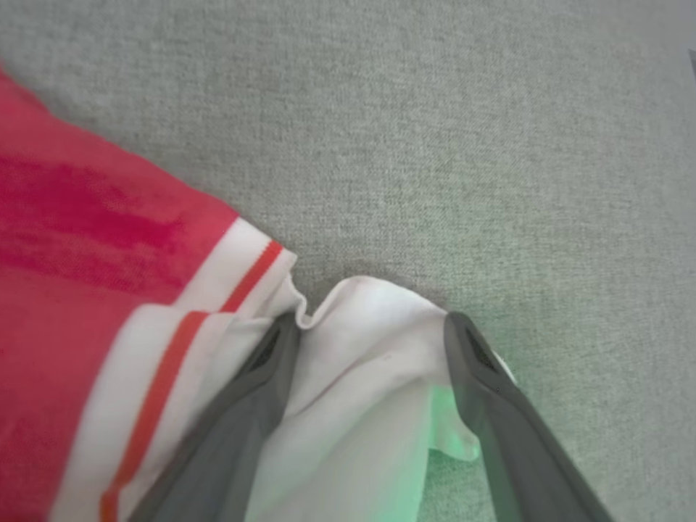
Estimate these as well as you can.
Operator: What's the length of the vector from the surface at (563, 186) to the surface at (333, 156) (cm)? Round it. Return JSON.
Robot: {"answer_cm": 9}
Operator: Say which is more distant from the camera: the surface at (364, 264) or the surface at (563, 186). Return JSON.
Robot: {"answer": "surface at (563, 186)"}
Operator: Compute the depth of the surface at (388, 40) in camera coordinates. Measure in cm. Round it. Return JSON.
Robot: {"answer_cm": 13}
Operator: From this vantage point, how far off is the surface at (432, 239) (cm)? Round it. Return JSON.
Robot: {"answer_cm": 13}
